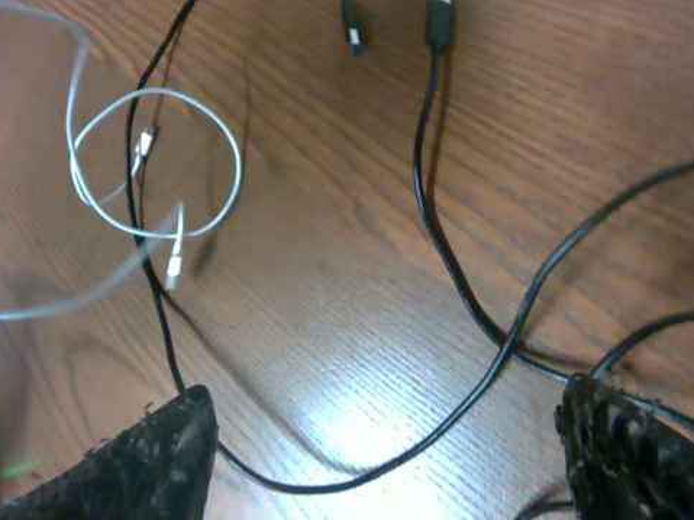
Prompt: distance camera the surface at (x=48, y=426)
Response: 402 millimeters

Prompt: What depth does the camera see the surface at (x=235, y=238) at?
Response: 334 millimeters

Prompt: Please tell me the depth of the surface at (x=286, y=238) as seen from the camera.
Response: 313 millimeters

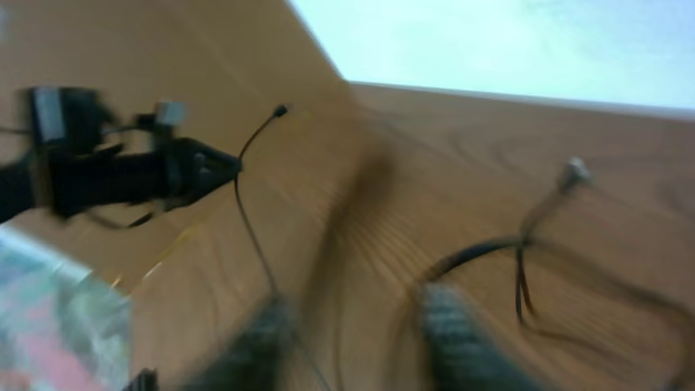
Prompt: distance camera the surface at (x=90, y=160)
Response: 371 millimeters

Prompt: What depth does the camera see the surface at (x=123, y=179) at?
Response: 389 millimeters

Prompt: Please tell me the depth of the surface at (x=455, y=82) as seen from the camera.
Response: 646 millimeters

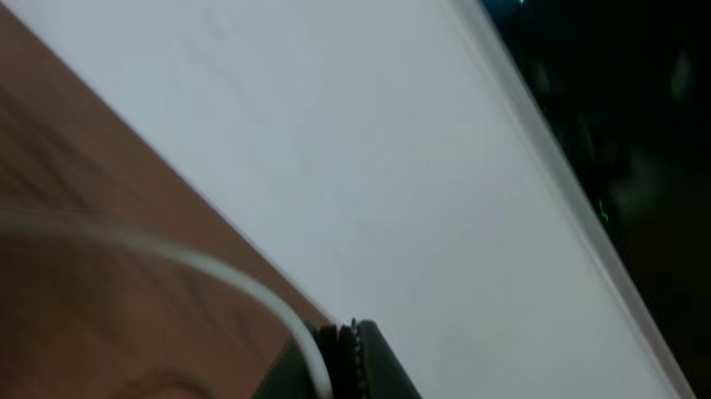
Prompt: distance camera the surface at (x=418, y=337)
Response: 645 millimeters

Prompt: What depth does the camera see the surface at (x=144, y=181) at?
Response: 466 millimeters

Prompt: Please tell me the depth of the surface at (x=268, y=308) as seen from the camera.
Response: 547 millimeters

